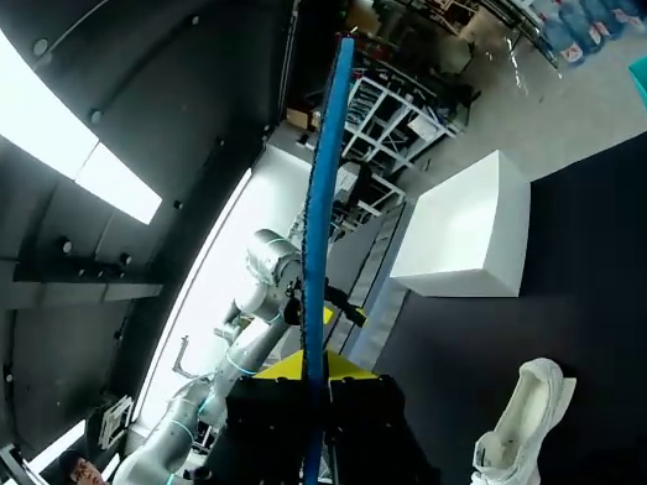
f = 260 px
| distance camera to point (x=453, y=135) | 2.86 metres |
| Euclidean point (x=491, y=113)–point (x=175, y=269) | 5.45 metres |
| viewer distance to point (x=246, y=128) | 4.91 metres |
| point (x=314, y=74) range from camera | 3.00 metres |
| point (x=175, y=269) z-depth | 4.29 metres |
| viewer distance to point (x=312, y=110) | 3.86 metres |
